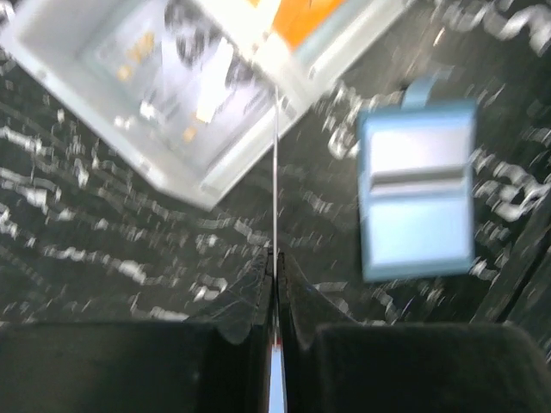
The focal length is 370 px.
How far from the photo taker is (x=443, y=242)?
0.344m

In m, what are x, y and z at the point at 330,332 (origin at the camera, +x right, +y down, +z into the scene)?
(0.005, 0.011, 0.033)

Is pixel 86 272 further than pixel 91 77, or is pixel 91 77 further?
pixel 86 272

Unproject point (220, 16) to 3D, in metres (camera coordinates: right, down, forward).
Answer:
(-0.035, -0.121, 0.238)

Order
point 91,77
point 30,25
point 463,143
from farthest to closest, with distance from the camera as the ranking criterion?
1. point 463,143
2. point 91,77
3. point 30,25

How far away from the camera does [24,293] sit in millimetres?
369

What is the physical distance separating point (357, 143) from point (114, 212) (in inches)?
9.26

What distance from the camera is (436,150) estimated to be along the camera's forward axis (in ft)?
1.081

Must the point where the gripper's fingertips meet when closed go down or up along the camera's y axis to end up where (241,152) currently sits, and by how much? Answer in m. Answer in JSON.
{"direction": "up", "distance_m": 0.062}

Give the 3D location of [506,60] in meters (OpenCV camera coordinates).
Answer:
(0.204, -0.128, 0.322)

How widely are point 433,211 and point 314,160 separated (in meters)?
0.120

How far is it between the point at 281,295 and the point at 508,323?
15.70 inches

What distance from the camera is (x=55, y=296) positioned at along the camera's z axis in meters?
0.370

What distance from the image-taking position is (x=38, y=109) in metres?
0.327

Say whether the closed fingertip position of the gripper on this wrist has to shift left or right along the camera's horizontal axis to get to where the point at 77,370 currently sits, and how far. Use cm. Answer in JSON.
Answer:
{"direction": "left", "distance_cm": 1.6}

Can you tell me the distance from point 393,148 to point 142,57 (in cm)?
22.8

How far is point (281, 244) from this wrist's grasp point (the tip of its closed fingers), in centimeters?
21.2

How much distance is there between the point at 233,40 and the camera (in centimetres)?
24.7

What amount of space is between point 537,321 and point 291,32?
15.22 inches

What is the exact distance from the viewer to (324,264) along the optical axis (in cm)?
36.7

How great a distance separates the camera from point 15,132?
1.087 feet

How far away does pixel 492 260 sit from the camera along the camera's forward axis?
0.369 m

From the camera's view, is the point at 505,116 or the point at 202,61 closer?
the point at 202,61

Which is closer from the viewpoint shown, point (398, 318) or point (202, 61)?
point (202, 61)

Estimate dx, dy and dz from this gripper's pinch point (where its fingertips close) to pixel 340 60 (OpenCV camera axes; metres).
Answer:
(0.050, -0.131, 0.135)

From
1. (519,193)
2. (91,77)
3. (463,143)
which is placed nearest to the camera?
(91,77)

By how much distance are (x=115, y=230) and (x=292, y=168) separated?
177 mm
